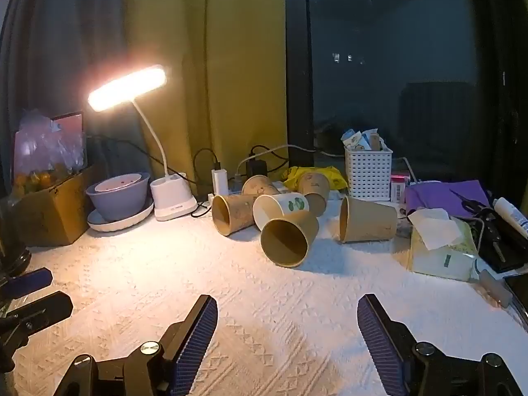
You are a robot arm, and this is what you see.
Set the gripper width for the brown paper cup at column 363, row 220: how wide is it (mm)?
Approx. 59 millimetres
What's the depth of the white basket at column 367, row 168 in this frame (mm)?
Approx. 518 millimetres
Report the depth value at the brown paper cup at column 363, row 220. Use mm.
Approx. 362 millimetres
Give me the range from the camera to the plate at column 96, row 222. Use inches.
Approx. 18.2 inches
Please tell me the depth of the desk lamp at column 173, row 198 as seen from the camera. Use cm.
Approx. 54.6 centimetres
